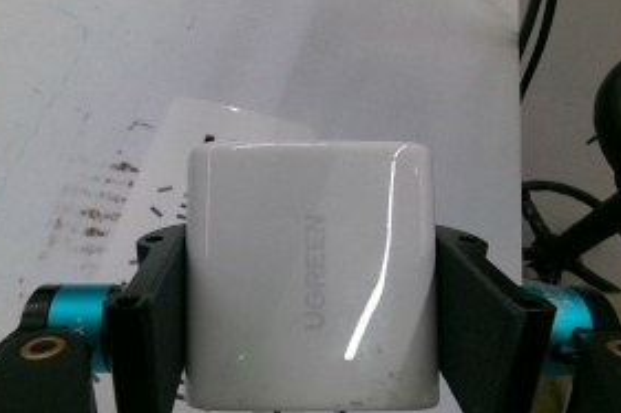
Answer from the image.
* **the white UGREEN plug-in charger est. width:** 4.6 cm
* **distance from camera to the white UGREEN plug-in charger:** 8.7 cm
